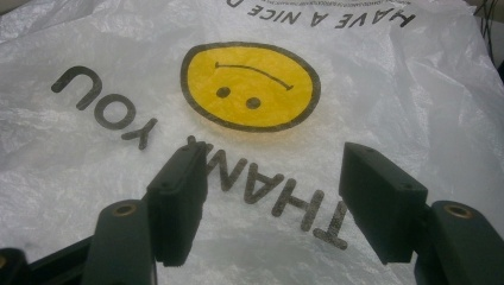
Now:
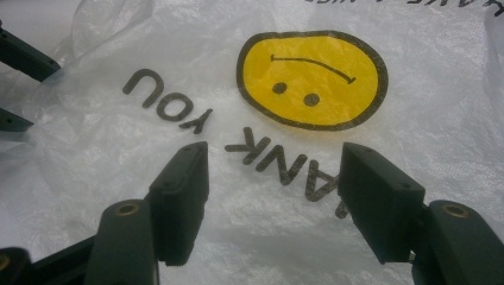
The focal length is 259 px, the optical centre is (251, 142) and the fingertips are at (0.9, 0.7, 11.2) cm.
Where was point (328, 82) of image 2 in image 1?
[268, 88]
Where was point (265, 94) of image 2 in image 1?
[209, 98]
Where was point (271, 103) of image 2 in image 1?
[215, 108]
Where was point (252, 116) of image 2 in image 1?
[196, 122]
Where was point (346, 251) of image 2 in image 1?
[283, 247]
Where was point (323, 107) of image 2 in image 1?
[264, 110]
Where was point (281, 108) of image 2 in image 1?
[224, 112]
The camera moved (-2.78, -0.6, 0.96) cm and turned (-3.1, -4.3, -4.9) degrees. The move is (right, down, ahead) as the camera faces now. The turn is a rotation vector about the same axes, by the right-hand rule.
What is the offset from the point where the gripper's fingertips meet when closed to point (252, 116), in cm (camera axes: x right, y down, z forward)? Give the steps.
Match in image 1: (196, 122)
Lens distortion: small
Without the rotation = (196, 122) rotated by (3.1, 4.3, 4.9) degrees = (218, 104)
Parallax in x = 218 - 252 = -34 px
Pixels from centre = 218 - 251 = -33 px
Depth = (focal length * move right - pixels from centre * move ahead) / parallax = (259 * (-2.78) - (-33) * 0.96) / (-34) = (-720.02 - (-31.68)) / (-34) = -688.34 / (-34) = 20.2 cm
Right of the camera = (x - centre x) * depth / focal length = (252 - 251) * 20.2 / 259 = 0.1 cm
Down from the camera = (y - centre y) * depth / focal length = (116 - 142) * 20.2 / 259 = -2.0 cm
Offset = (right, down, depth) - fingertips = (0.1, -2.0, 20.2) - (0.9, 0.7, 11.2) = (-0.8, -2.7, 9.0) cm
Is that point where the fingertips would close? no
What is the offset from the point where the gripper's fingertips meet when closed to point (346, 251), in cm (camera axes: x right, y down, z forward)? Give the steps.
Match in image 1: (283, 247)
Lens distortion: small
Without the rotation = (283, 247) rotated by (3.1, 4.3, 4.9) degrees = (294, 235)
Parallax in x = 294 - 346 = -52 px
Pixels from centre = 294 - 251 = 43 px
Depth = (focal length * move right - pixels from centre * move ahead) / parallax = (259 * (-2.78) - 43 * 0.96) / (-52) = (-720.02 - 41.28) / (-52) = -761.3 / (-52) = 14.6 cm
Right of the camera = (x - centre x) * depth / focal length = (346 - 251) * 14.6 / 259 = 5.4 cm
Down from the camera = (y - centre y) * depth / focal length = (251 - 142) * 14.6 / 259 = 6.1 cm
Offset = (right, down, depth) - fingertips = (5.4, 6.1, 14.6) - (0.9, 0.7, 11.2) = (4.5, 5.4, 3.4) cm
Is that point where the fingertips would close? no
